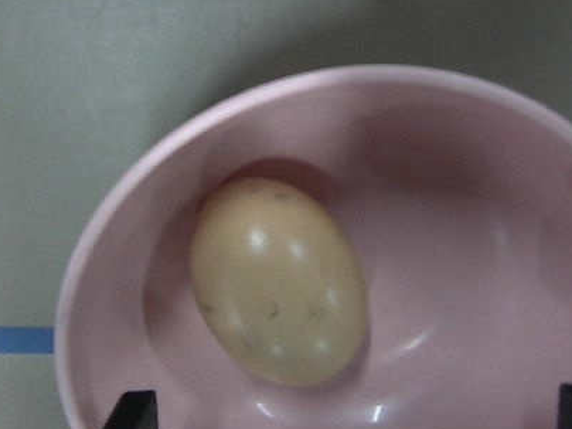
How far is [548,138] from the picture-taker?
0.129 metres

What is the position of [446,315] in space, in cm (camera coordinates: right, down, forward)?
(4.7, 2.9, 19.4)

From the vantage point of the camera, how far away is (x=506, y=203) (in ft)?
0.558

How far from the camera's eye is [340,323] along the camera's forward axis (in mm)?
164

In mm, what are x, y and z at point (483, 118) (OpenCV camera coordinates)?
(42, -21, 138)

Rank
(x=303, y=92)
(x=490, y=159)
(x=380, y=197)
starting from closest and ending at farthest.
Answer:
(x=303, y=92)
(x=490, y=159)
(x=380, y=197)

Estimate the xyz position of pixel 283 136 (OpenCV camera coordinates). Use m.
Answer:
(-0.001, -0.020, 0.168)

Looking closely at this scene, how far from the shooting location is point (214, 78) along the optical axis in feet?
0.577

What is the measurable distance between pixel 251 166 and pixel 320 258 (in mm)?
32

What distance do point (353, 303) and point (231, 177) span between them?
1.79 inches

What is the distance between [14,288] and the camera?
202 mm

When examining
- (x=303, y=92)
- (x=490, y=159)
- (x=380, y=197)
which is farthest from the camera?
(x=380, y=197)

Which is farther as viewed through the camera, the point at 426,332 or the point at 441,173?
the point at 426,332

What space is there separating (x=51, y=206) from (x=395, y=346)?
4.31 inches

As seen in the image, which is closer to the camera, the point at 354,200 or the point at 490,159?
the point at 490,159

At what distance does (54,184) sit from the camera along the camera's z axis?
0.618 feet

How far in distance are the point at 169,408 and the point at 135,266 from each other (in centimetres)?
4.5

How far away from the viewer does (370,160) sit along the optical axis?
177 millimetres

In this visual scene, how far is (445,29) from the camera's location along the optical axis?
0.171m

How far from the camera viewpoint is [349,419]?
0.202 m

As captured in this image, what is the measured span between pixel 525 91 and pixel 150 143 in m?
0.106

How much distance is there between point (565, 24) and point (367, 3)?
54 millimetres
